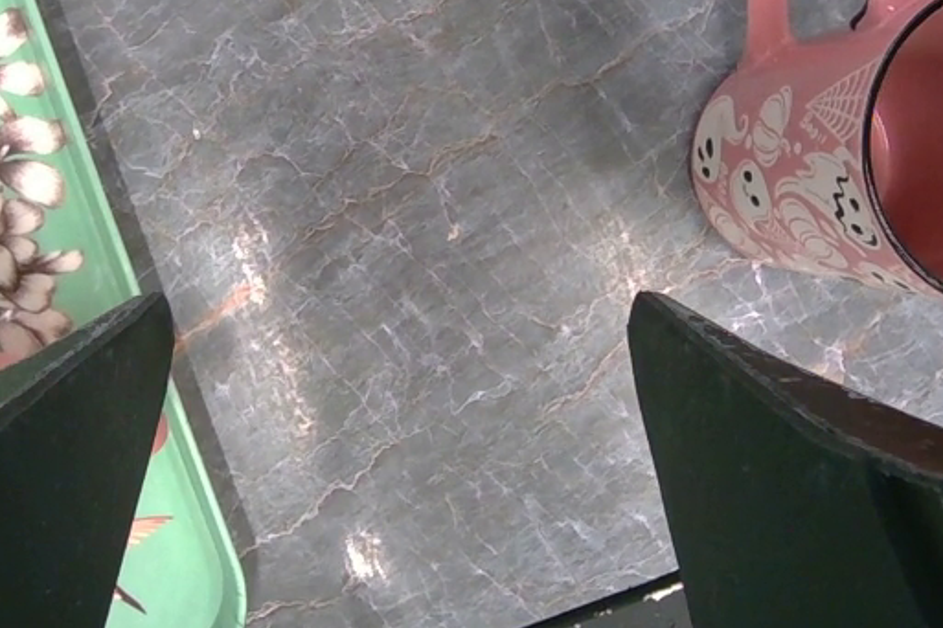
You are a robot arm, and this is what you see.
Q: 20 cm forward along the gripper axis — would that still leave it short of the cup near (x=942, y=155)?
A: no
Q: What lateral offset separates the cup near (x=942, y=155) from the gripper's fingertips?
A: To be in line with the cup near (x=942, y=155), the fingertips should slide 18 cm to the right.
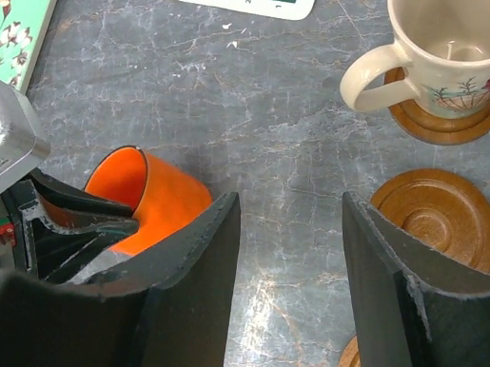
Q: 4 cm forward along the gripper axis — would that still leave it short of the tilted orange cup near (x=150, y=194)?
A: yes
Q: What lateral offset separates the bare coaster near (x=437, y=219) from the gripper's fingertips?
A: To be in line with the bare coaster, the fingertips should slide 12 cm to the right.
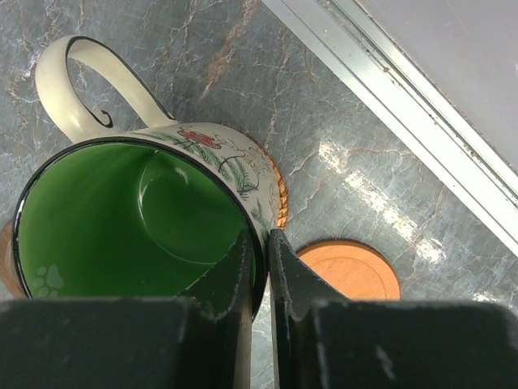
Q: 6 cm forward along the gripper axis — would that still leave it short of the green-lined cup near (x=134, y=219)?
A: no
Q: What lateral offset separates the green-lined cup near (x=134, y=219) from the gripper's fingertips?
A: To be in line with the green-lined cup near (x=134, y=219), the fingertips should slide 7 cm to the left.
